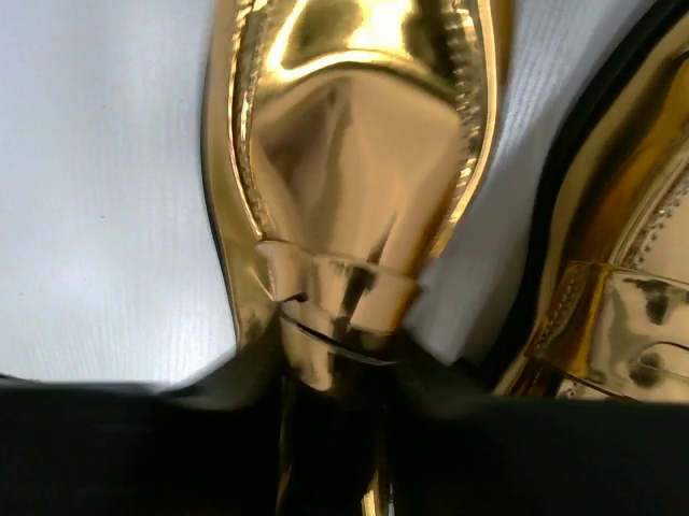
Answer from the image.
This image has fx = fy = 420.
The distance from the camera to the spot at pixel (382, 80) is 3.9 inches.
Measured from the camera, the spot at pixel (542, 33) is 4.9 inches away.
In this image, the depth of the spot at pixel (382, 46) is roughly 3.9 inches.
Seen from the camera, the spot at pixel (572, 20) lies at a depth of 4.8 inches.
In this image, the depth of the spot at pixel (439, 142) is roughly 4.1 inches.
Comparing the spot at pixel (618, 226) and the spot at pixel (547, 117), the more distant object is the spot at pixel (547, 117).
